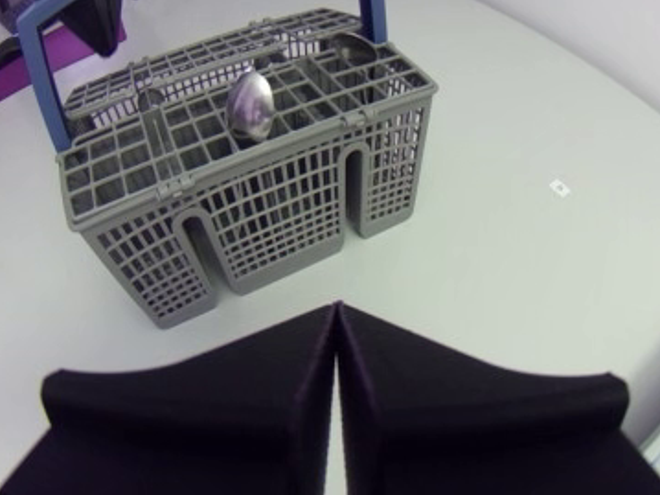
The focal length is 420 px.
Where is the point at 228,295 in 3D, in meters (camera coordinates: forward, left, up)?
(0.289, 0.071, -0.035)

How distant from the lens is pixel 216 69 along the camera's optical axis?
0.834 feet

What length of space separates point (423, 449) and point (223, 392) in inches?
0.96

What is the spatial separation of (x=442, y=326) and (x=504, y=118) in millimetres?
250

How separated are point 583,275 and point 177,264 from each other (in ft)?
0.949

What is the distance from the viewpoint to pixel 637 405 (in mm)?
216

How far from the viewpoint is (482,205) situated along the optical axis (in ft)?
1.072

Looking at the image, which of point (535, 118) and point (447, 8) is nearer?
point (535, 118)

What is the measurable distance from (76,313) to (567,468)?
332 mm

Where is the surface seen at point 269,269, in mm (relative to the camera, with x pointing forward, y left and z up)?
(280, 41, -15)

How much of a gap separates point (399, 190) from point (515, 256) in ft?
0.342

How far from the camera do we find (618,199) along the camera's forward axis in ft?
1.059

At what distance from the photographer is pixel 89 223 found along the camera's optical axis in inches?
7.27

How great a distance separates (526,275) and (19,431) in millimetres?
395

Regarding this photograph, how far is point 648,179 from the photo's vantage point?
0.336 metres

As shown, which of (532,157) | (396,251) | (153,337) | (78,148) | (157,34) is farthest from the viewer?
(157,34)

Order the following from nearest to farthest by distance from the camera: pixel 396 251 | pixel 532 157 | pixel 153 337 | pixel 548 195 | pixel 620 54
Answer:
1. pixel 153 337
2. pixel 396 251
3. pixel 548 195
4. pixel 532 157
5. pixel 620 54

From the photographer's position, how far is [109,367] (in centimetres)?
25.6

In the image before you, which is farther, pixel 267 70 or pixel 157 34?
pixel 157 34

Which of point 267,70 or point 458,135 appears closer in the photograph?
point 267,70

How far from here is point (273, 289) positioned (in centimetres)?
29.1

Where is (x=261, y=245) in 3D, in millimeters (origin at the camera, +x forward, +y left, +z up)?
(261, 43, 1)

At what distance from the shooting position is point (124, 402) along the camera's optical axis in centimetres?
3.9
